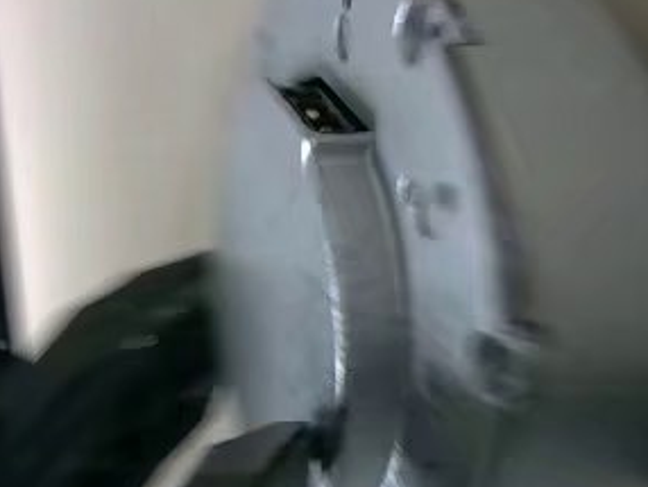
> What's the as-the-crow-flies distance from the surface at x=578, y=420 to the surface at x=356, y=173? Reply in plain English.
The Euclidean distance from the surface at x=578, y=420 to the surface at x=356, y=173 measures 1.5 inches.
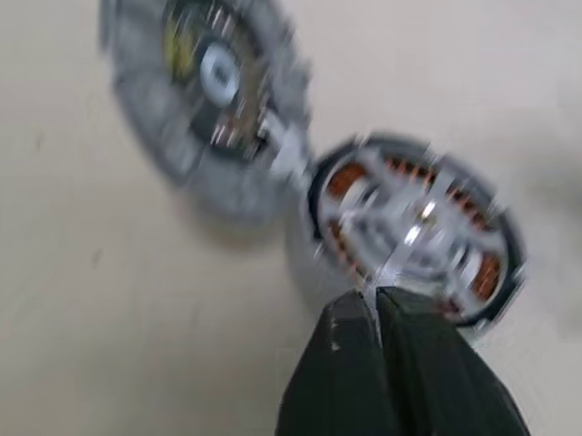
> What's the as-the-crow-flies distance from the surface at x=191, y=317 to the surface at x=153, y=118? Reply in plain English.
The Euclidean distance from the surface at x=191, y=317 to the surface at x=153, y=118 measures 2.7 inches.
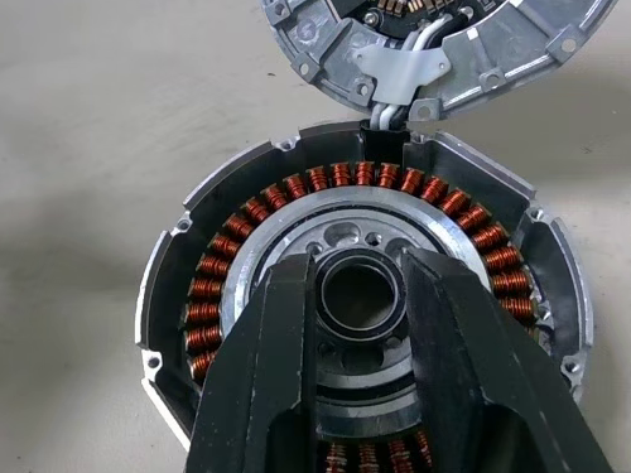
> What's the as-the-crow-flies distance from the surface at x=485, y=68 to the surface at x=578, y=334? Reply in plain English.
The Euclidean distance from the surface at x=485, y=68 to the surface at x=578, y=334 measures 2.3 inches.
